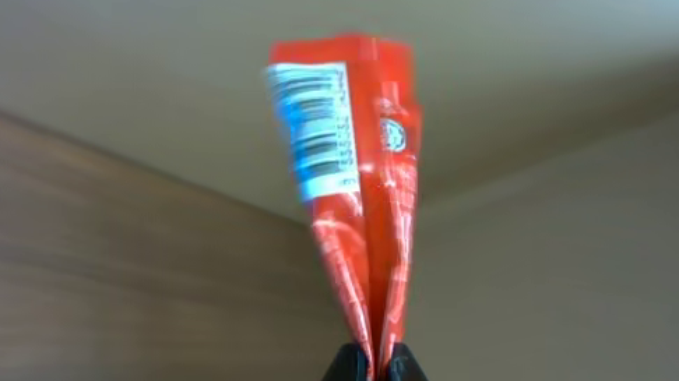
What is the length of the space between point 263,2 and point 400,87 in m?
0.227

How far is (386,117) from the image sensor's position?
0.097 meters

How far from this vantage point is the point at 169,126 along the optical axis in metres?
0.402

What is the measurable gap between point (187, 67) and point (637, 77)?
0.454 metres

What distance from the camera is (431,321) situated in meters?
0.643

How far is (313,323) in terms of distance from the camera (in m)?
0.656

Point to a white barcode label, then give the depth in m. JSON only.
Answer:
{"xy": [313, 131], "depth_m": 0.096}

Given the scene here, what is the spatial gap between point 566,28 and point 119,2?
34.0 centimetres

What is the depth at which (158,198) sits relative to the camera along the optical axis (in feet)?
1.552

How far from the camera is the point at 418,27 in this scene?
34.3 cm

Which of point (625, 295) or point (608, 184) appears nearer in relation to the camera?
point (625, 295)

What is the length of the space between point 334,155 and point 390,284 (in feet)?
0.093

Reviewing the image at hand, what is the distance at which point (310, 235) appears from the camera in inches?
29.32

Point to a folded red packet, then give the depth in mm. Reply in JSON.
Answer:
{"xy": [354, 186], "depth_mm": 93}

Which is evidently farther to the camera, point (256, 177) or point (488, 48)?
point (256, 177)

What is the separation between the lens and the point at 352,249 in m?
0.090

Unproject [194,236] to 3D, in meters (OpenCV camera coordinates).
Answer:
(-0.155, 0.050, 0.502)

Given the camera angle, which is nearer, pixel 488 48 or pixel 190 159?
pixel 488 48

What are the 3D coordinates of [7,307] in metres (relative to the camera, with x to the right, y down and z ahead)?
(-0.220, 0.078, 0.316)
